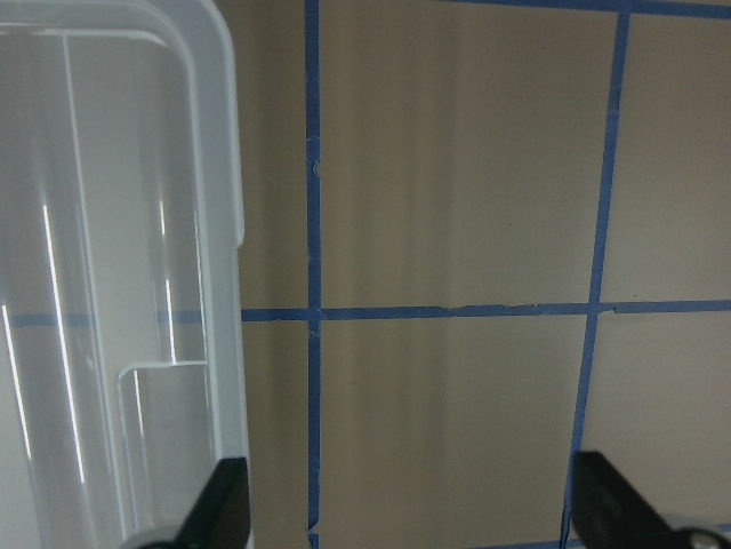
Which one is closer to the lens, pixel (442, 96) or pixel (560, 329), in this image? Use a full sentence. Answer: In this photo, of pixel (442, 96) and pixel (560, 329), the one closer to the camera is pixel (442, 96).
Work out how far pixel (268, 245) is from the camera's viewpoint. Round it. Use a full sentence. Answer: From the lens, pixel (268, 245) is about 41 centimetres away.
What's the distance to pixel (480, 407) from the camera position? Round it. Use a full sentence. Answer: The distance from the camera to pixel (480, 407) is 47 centimetres.
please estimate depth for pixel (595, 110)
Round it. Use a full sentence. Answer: The estimated depth of pixel (595, 110) from the camera is 41 centimetres.
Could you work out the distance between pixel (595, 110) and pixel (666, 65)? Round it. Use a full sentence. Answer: As the crow flies, pixel (595, 110) to pixel (666, 65) is 7 centimetres.
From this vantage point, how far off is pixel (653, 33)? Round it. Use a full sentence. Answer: Seen from the camera, pixel (653, 33) lies at a depth of 40 centimetres.
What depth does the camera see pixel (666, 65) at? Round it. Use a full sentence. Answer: Pixel (666, 65) lies at roughly 41 centimetres from the camera.
